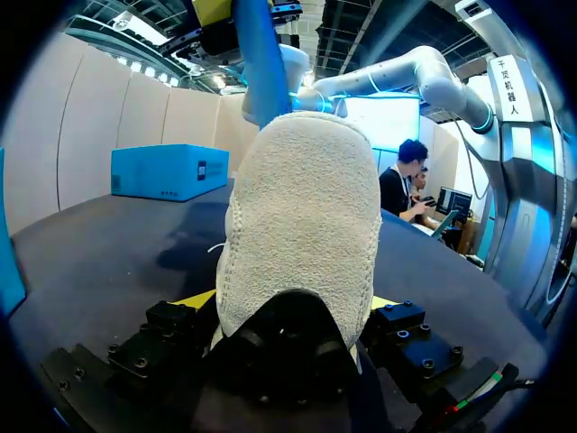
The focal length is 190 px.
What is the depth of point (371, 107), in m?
1.555
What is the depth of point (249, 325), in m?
0.065
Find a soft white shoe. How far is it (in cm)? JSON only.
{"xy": [303, 214], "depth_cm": 7.8}
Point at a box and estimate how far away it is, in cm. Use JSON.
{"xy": [167, 171], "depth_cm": 38.9}
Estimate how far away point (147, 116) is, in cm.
156.5
